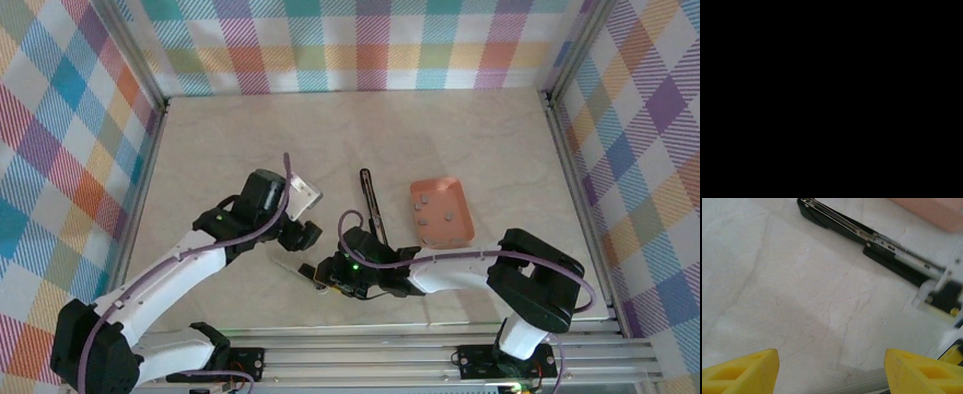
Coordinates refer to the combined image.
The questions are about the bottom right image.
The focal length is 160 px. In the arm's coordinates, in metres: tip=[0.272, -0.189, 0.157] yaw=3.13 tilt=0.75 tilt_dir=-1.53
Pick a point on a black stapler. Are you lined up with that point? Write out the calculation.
Black stapler: pixel (840, 224)
Going straight down, the gripper lands at: (836, 350)
Offset right in the picture: about 0.012 m
Offset up in the picture: about 0.186 m
Picture right, in the arm's axes = (cos(yaw), sin(yaw)) = (cos(3.13), sin(3.13)) = (-1.000, 0.012)
Picture up, in the arm's axes = (-sin(yaw), cos(yaw)) = (-0.012, -1.000)
Move = offset right * picture right + offset up * picture up = 0.012 * (-1.000, 0.012) + 0.186 * (-0.012, -1.000) = (-0.014, -0.186) m
New position = tip + move = (0.272, -0.189) + (-0.014, -0.186) = (0.258, -0.375) m
Length of the move = sqrt((-0.014)^2 + (-0.186)^2) = 0.187 m
Lined up (within 0.02 m)? 0.187 >= 0.02, so no
